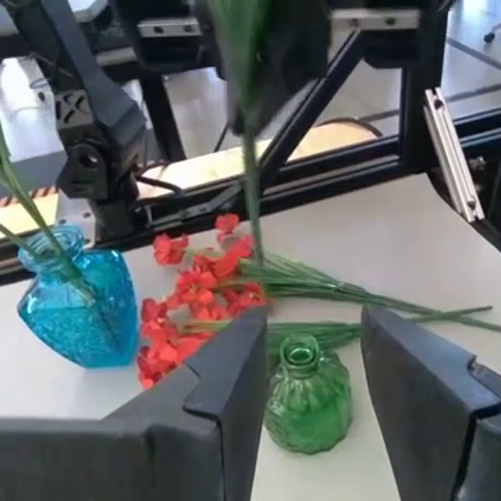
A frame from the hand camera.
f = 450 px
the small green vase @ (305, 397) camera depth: 0.29 metres
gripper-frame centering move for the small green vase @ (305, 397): right: 0.01 metres; down: 0.13 metres
